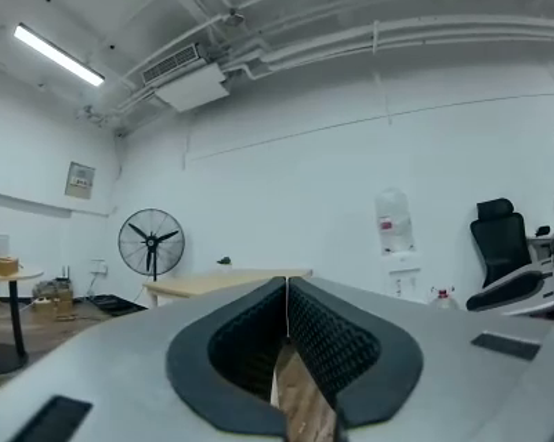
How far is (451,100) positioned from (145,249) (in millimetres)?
3644

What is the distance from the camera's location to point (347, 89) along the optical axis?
6.106ft

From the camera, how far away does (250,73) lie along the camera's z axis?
1.837 m

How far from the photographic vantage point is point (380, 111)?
5.682 feet

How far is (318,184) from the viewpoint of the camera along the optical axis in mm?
1935

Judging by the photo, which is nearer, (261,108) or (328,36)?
(328,36)

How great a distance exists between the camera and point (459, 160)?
1.454 metres

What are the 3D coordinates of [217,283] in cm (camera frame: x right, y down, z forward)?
(-42.2, 45.9, 149.6)

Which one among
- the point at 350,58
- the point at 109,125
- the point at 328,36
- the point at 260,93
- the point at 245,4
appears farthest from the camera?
the point at 109,125

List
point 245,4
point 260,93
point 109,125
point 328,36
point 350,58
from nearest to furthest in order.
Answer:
point 245,4
point 328,36
point 350,58
point 260,93
point 109,125

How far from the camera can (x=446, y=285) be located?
1.479 m

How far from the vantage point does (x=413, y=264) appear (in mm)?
1373

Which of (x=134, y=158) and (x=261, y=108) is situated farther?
(x=134, y=158)

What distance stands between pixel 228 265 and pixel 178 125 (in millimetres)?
2274

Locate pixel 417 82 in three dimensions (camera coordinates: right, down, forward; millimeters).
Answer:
(1466, -1363, 1579)

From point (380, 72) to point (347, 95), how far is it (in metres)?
0.479

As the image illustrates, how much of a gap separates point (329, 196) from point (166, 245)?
6.313 ft

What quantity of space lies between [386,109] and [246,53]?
1557 mm

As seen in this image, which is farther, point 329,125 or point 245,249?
point 245,249

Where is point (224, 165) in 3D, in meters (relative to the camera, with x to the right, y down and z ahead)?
(-0.625, -0.646, 2.364)

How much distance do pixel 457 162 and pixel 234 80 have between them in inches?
108.38

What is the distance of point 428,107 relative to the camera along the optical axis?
5.078 ft

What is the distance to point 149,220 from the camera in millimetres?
2247
